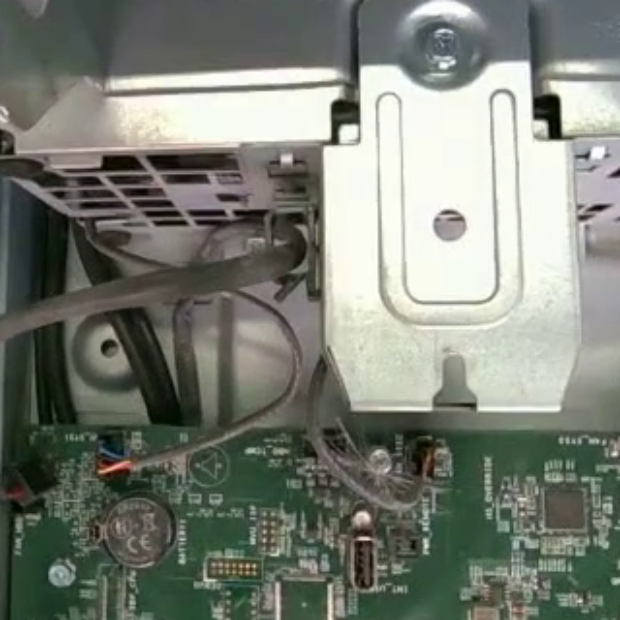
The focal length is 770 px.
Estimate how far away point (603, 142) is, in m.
0.15
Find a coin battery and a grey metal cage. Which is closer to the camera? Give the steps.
Coin battery: pixel (132, 527), depth ≈ 22.2 cm
Grey metal cage: pixel (436, 119), depth ≈ 14.9 cm
Compare the depths: 14.9 < 22.2
Answer: grey metal cage
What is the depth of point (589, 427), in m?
0.23
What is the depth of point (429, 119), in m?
0.15
